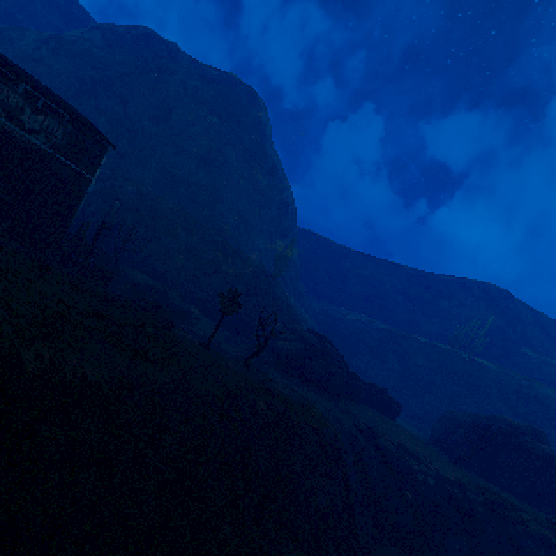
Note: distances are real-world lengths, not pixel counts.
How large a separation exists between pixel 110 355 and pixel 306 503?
10199 millimetres

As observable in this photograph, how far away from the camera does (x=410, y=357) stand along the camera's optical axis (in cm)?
7602

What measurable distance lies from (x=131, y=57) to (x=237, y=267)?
119 ft

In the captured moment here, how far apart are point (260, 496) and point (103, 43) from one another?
67.8 m

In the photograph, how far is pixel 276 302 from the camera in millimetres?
52154

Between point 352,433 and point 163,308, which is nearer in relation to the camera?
point 163,308

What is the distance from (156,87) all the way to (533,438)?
52.8 meters

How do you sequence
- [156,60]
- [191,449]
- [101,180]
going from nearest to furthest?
[191,449]
[101,180]
[156,60]

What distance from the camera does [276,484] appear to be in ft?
71.0

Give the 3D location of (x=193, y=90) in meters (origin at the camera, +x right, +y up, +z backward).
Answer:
(-11.01, 22.52, -73.53)

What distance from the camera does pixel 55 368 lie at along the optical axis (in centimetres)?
1641

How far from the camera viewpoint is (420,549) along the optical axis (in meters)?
30.5

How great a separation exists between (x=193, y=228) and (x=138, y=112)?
67.8 ft

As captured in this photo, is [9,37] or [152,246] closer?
[152,246]

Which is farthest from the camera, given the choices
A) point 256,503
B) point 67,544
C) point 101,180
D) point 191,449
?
point 101,180

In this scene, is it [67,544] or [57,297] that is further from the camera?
[57,297]

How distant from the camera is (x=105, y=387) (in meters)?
17.5

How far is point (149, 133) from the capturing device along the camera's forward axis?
62.9m

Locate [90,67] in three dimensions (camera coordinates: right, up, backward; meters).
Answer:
(-21.74, 23.55, -66.80)

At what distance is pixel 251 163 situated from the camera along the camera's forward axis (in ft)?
236

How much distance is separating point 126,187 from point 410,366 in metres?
42.7

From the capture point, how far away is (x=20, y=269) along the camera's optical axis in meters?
21.0

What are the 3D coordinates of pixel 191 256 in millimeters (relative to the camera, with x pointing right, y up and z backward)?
(-7510, 1657, -47937)
